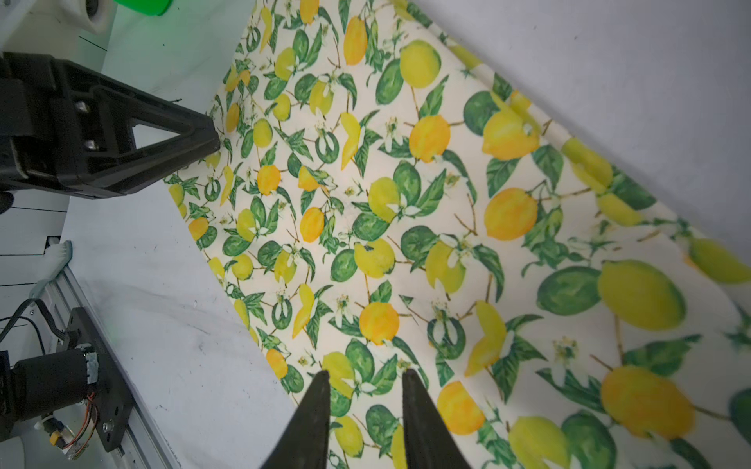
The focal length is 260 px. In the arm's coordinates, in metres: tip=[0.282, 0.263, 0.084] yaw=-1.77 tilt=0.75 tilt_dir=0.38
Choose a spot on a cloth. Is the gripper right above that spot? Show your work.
Cloth: at (410, 227)
Spot straight below the gripper: (410, 343)
Gap right in the image ≈ 0.004 m
Gap up in the image ≈ 0.060 m
Image right, in the arm's axes = (cos(yaw), sin(yaw)) = (cos(-1.77), sin(-1.77)) = (-0.198, -0.980)
Image up, in the arm's axes = (-sin(yaw), cos(yaw)) = (0.980, -0.198)
Move = gap right × image right + gap up × image up = 0.004 × (-0.198, -0.980) + 0.060 × (0.980, -0.198) = (0.058, -0.016) m
New position = tip + move = (0.282, 0.263) + (0.058, -0.016) = (0.340, 0.247) m
Distance to move = √(0.058² + (-0.016)²) = 0.060 m
Lined up (within 0.02 m)? 0.060 ≥ 0.02, so no
